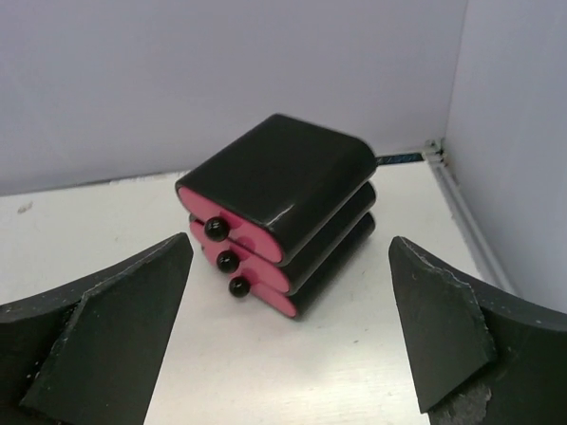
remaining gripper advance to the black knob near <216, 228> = 0.169 meters
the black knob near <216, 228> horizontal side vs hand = left
